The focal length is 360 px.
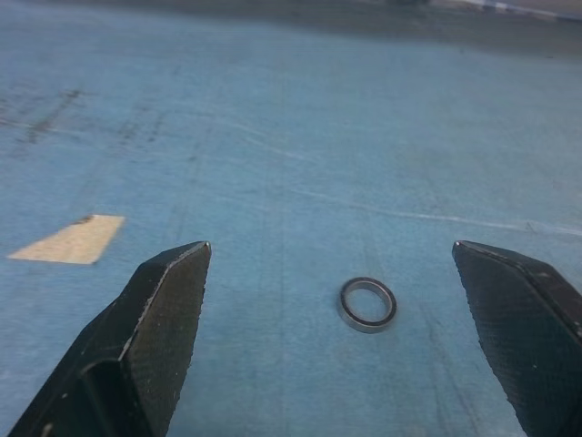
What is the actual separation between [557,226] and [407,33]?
1.028 feet

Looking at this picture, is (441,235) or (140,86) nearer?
(441,235)

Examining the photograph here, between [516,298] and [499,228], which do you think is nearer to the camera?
[516,298]

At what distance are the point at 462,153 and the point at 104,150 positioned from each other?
0.693 ft

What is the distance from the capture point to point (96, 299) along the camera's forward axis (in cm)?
12.8

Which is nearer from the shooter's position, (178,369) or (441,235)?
(178,369)

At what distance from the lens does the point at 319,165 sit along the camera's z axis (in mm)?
199

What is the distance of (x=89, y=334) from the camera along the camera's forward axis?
0.062 meters

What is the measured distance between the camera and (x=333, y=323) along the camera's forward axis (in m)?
0.130

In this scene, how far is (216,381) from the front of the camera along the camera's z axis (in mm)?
111

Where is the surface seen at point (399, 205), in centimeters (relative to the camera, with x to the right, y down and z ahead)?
(5.5, -0.7, 18.1)

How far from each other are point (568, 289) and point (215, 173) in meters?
0.154

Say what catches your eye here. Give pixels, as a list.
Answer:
- small ring (368, 303)

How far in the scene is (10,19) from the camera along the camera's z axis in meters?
0.317

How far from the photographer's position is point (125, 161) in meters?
0.186

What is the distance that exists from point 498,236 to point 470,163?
0.203ft

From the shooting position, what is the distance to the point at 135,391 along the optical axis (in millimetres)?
61

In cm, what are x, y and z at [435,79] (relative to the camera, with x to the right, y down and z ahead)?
(12.5, -12.2, 30.8)
